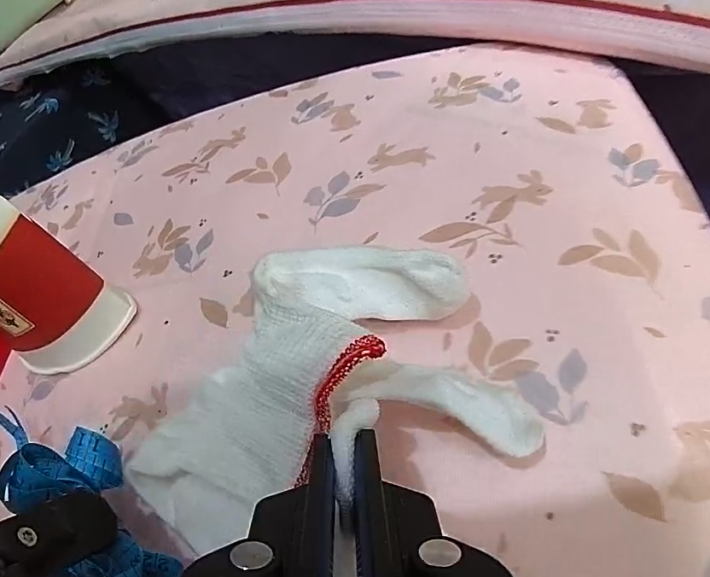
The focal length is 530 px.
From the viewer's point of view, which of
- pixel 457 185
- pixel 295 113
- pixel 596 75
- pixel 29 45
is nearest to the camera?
pixel 457 185

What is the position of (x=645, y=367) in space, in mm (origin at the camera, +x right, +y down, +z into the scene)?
(84, 22, 135)

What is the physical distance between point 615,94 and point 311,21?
0.616 feet

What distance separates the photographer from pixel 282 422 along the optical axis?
147 millimetres

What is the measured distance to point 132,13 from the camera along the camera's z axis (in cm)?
39.9

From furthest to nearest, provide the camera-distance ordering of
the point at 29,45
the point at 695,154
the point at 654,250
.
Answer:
the point at 29,45, the point at 695,154, the point at 654,250

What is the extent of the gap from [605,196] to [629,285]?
0.135 feet

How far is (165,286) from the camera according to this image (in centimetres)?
22.4

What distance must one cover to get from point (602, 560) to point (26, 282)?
21.6 centimetres

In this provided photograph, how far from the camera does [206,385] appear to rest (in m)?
0.167

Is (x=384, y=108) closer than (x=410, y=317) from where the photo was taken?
No

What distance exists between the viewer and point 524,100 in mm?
225

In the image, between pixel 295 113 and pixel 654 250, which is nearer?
pixel 654 250

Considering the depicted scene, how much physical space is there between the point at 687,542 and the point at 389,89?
0.239 metres

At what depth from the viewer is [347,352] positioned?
14.2 cm

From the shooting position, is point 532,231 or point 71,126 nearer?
point 532,231

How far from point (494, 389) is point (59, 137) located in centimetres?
65.2

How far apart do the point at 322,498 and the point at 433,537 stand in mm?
22

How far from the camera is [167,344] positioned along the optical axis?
0.203 metres

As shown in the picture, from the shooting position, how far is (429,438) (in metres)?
0.146

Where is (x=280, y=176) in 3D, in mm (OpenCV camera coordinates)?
(-35, -52, 242)

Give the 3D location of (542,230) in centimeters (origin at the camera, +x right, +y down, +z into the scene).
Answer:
(6.5, -2.1, 17.6)

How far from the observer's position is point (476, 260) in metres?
0.178
